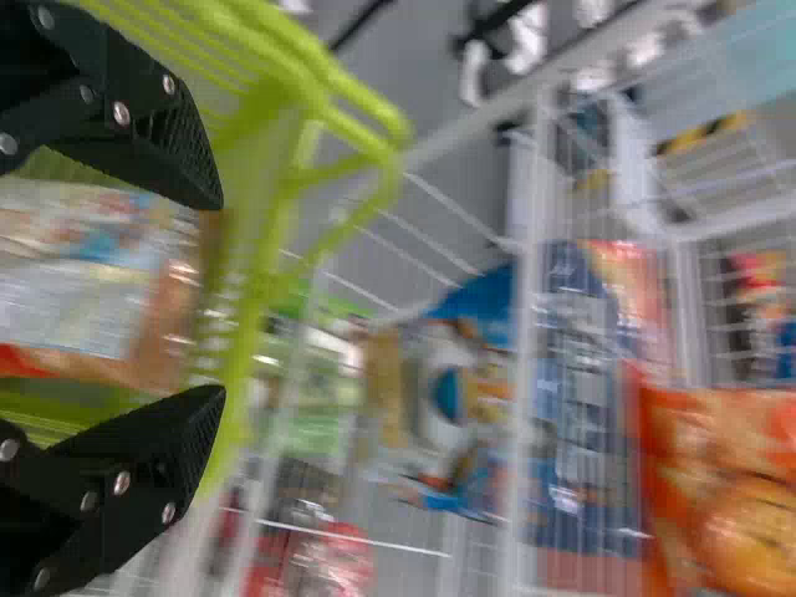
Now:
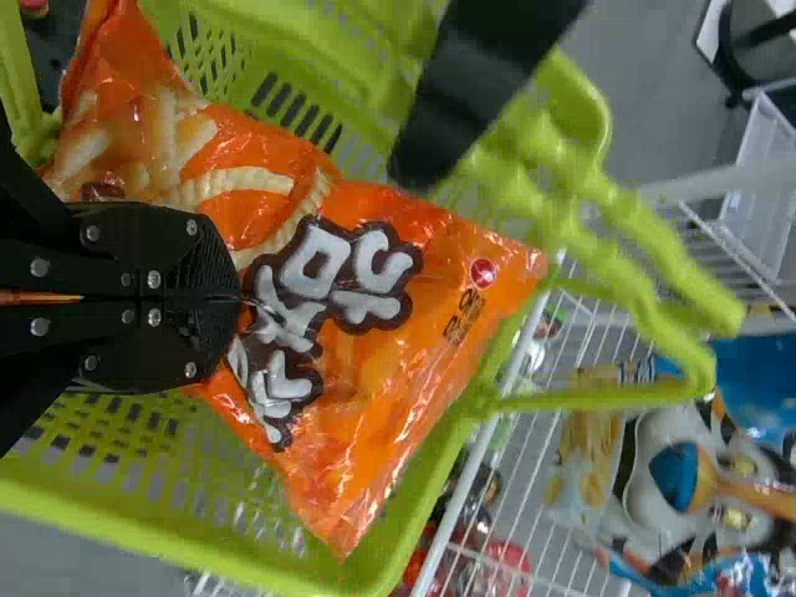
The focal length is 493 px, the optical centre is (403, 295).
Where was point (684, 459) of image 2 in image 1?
[453, 380]
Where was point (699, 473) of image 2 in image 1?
[465, 387]
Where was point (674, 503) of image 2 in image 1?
[452, 418]
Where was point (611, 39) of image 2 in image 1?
[388, 94]
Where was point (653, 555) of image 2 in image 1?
[445, 470]
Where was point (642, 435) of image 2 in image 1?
[421, 371]
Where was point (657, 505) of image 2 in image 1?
[440, 426]
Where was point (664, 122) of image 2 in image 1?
[447, 160]
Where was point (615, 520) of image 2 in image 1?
[412, 453]
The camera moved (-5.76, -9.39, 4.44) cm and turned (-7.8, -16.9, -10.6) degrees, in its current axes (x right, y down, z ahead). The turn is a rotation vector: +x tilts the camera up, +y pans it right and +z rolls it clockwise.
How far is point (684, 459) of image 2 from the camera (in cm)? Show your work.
Same point in image 1: (453, 380)
Lens distortion: small
Corrected for the turn = (453, 380) rotated by (7.8, 16.9, 10.6) degrees = (595, 338)
Parallax in y = 338 − 459 = -121 px
Pixels from centre = 338 − 295 = 43 px
Depth = (focal length × move down − pixels from centre × move ahead) ÷ parallax = (493 × (-9.39) − 43 × 4.44) ÷ (-121) = (-4629.27 − 190.92) ÷ (-121) = -4820.19 ÷ (-121) = 39.8 cm
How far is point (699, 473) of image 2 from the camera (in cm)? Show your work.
Same point in image 1: (465, 387)
Lens distortion: small
Corrected for the turn = (465, 387) rotated by (7.8, 16.9, 10.6) degrees = (606, 348)
Parallax in y = 348 − 473 = -125 px
Pixels from centre = 348 − 295 = 53 px
Depth = (focal length × move down − pixels from centre × move ahead) ÷ parallax = (493 × (-9.39) − 53 × 4.44) ÷ (-125) = (-4629.27 − 235.32) ÷ (-125) = -4864.59 ÷ (-125) = 38.9 cm
